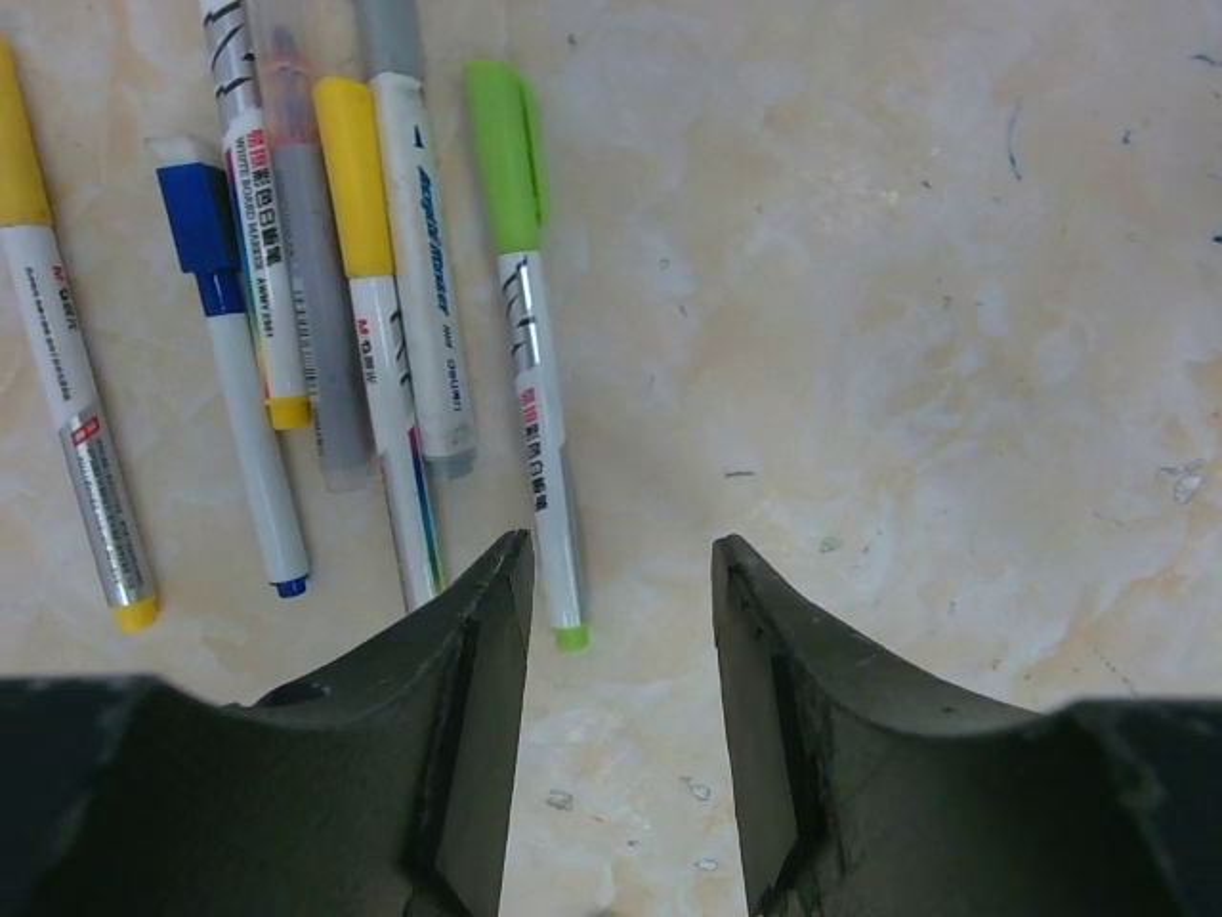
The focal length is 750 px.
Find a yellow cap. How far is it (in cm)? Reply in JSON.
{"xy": [340, 100], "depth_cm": 16.1}
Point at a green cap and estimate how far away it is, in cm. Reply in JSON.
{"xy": [499, 96], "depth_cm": 16.4}
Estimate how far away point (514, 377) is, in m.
0.186
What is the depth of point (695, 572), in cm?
19.8
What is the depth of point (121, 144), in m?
0.174
